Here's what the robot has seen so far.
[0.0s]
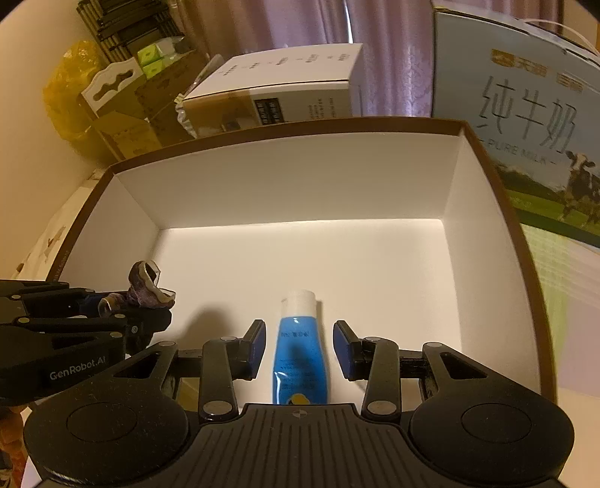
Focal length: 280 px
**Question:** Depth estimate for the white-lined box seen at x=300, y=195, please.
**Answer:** 25.8 centimetres

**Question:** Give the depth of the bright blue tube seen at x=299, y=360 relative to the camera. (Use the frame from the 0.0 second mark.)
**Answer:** 19.8 centimetres

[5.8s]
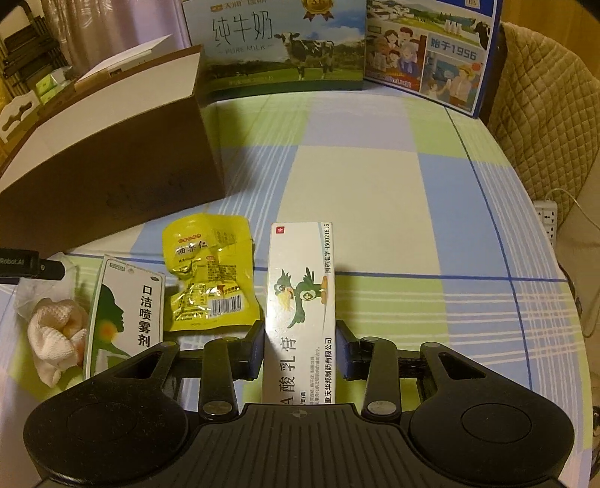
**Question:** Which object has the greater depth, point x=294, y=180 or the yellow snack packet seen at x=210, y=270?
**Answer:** point x=294, y=180

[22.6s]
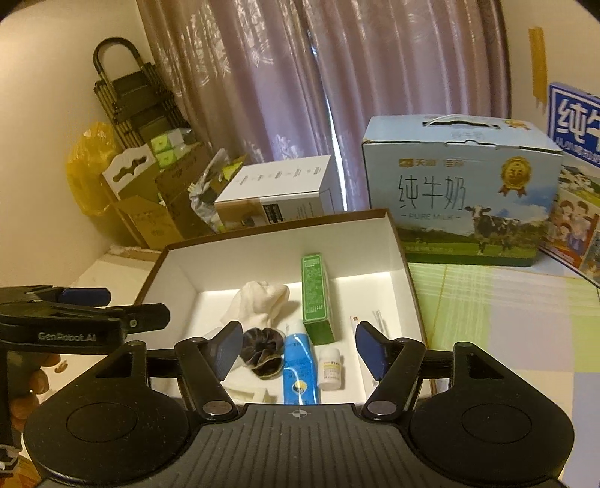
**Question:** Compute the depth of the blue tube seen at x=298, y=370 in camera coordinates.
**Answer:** 31.9 centimetres

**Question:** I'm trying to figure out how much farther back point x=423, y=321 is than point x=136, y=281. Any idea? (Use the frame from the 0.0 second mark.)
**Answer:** 5.2 centimetres

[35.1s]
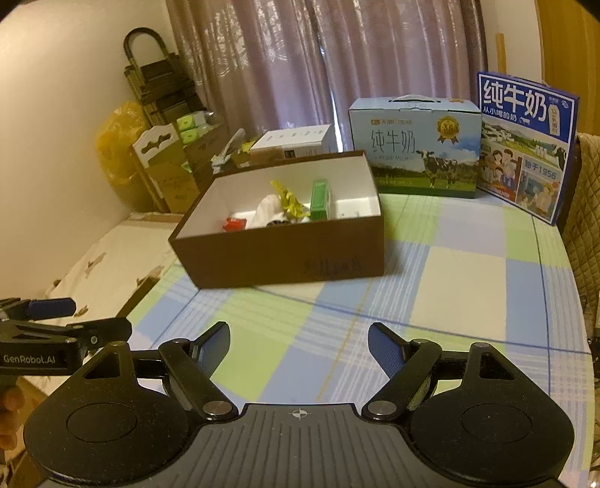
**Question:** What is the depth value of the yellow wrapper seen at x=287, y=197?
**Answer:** 56.3 centimetres

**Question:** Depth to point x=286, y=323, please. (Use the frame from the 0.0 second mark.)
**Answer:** 21.0 centimetres

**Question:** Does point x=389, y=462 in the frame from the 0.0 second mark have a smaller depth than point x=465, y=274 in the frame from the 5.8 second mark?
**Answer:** yes

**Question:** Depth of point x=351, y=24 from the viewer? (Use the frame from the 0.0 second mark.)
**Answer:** 80.5 centimetres

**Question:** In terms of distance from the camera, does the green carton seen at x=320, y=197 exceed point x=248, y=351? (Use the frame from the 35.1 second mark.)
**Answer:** yes

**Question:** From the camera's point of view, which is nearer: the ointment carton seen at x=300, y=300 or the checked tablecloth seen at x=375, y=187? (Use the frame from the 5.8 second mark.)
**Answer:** the ointment carton

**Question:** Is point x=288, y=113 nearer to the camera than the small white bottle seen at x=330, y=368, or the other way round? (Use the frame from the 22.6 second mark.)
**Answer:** the small white bottle seen at x=330, y=368

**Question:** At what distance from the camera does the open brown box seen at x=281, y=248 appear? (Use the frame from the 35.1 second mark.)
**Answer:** 41.4 centimetres

